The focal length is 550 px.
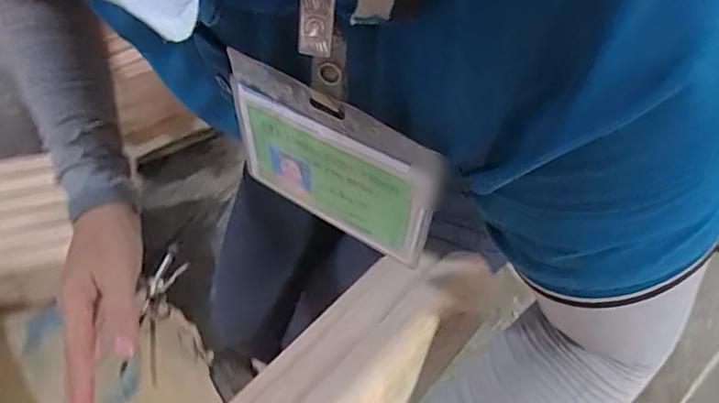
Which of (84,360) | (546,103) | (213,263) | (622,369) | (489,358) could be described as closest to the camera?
(546,103)

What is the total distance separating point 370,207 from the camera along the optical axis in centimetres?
23.9

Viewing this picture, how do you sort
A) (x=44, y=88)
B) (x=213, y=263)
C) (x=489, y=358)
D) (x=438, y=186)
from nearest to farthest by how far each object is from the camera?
1. (x=438, y=186)
2. (x=489, y=358)
3. (x=44, y=88)
4. (x=213, y=263)

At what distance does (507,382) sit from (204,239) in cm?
102.0

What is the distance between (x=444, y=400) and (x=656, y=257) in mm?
166

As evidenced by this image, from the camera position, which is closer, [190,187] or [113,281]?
[113,281]

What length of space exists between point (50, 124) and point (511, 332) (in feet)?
1.148

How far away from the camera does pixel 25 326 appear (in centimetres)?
95.7

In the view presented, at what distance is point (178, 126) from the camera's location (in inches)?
51.00

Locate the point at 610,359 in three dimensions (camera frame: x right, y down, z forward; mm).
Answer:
(133, 84, 290)

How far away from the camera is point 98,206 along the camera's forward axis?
38.0cm

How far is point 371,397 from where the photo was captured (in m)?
0.316

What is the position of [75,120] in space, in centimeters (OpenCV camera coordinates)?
(-20.7, -5.9, 39.9)

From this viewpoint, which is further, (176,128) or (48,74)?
(176,128)

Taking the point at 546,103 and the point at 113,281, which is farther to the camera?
the point at 113,281

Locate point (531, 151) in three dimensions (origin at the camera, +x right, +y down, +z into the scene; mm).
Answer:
(51, -15, 163)

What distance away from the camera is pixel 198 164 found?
1.284 metres

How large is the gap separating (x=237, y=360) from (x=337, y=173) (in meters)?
0.912

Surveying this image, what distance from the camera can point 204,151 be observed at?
1296mm

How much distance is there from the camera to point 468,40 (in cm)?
15.4

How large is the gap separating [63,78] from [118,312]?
182 millimetres

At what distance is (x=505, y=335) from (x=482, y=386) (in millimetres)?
34

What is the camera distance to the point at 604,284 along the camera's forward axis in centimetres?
22.1
